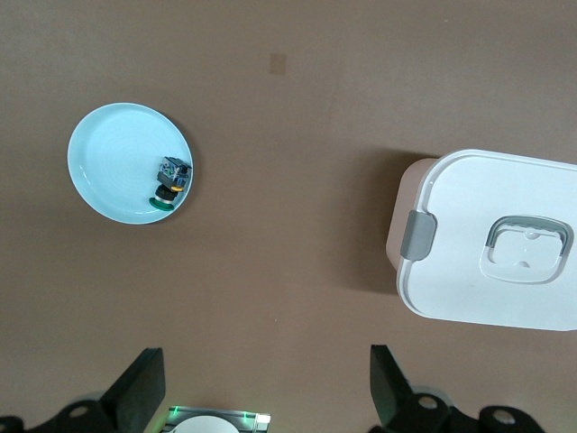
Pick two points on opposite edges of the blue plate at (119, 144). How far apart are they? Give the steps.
Real span ~ 18.5 cm
Opposite edges: (104, 214), (150, 108)
Apparent span = sqrt((150 - 104)**2 + (214 - 108)**2) = 116 px
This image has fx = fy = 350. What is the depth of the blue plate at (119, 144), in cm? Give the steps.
Depth = focal length * real span / apparent span = 350 * 18.5 / 116 = 55.8 cm
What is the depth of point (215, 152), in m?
0.556
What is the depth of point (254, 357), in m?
0.661
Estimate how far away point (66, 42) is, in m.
0.500
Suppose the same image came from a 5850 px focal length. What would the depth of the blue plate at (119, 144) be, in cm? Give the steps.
Depth = focal length * real span / apparent span = 5850 * 18.5 / 116 = 933.0 cm
